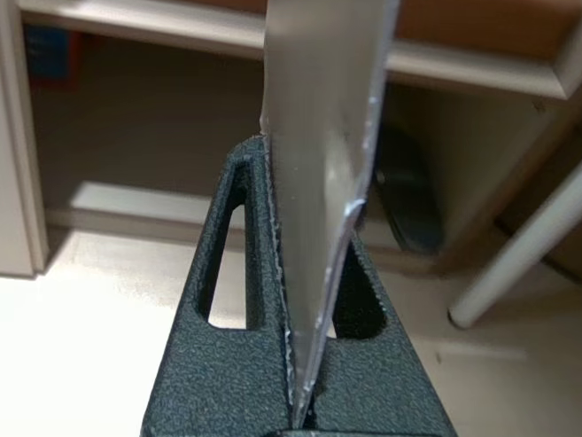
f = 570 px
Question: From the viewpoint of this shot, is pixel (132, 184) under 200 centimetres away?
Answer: Yes

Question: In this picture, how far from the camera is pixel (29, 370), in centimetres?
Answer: Maybe 77.8 centimetres.

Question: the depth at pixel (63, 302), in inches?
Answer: About 33.3 inches.

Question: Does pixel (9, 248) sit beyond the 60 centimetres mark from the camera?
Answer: Yes

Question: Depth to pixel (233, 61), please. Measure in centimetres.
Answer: I'd estimate 115.6 centimetres.

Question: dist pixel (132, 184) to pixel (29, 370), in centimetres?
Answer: ~33.3 centimetres

